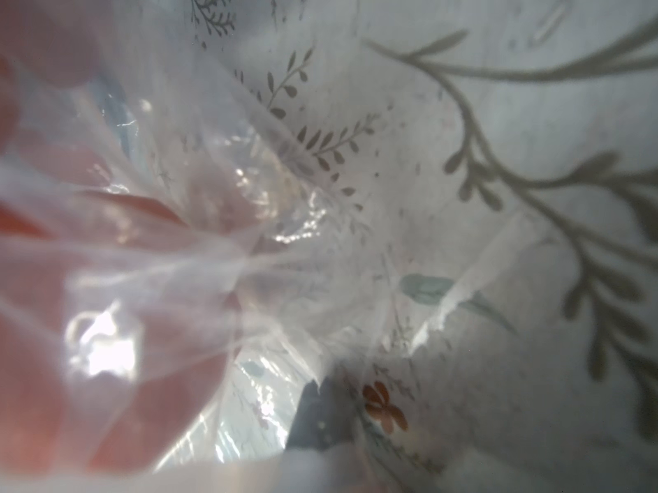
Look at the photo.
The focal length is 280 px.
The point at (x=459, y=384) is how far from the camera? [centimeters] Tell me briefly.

About 6.1 cm from the camera.

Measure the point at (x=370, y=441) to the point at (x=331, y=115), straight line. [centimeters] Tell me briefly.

Approximately 9.1 cm.

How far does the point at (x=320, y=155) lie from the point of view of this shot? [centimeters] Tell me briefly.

8.3 cm from the camera.

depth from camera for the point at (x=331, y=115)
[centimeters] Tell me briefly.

Around 7.8 cm.

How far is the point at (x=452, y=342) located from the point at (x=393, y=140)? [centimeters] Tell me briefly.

Around 4.5 cm, point to point.

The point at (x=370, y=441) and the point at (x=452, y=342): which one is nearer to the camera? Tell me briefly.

The point at (x=452, y=342), by the look of it.

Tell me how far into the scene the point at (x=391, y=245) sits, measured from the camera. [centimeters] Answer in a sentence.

I'd estimate 6.9 cm.

